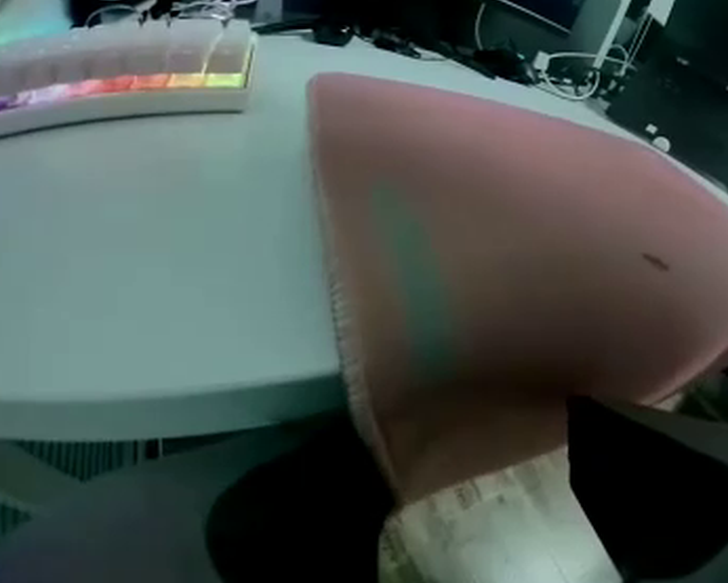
- camera depth of the spot at (192, 219): 99 mm
- farther from viewpoint the spot at (310, 45) vs the spot at (489, 150): the spot at (310, 45)
- the spot at (232, 272) depth: 86 mm
- the spot at (579, 24) observed depth: 423 mm
- farther object (the spot at (503, 1) | the spot at (268, 272)): the spot at (503, 1)
